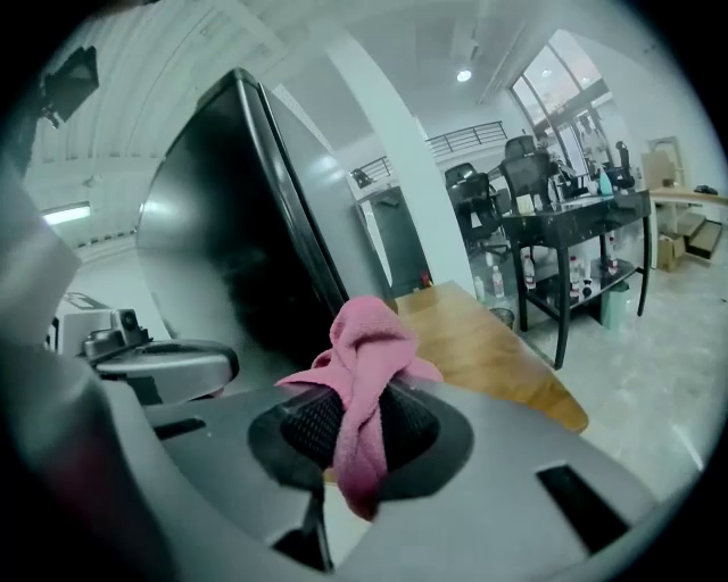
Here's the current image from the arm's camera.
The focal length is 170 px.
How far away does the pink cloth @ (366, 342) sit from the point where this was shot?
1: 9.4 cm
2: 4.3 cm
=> 1
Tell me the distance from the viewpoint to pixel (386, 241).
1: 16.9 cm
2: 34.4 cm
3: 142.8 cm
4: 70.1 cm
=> 3
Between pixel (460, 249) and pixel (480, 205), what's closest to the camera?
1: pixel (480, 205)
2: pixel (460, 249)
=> 2
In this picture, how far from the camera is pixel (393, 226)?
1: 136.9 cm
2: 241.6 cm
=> 1
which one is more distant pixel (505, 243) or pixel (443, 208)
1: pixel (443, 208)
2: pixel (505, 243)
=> 2
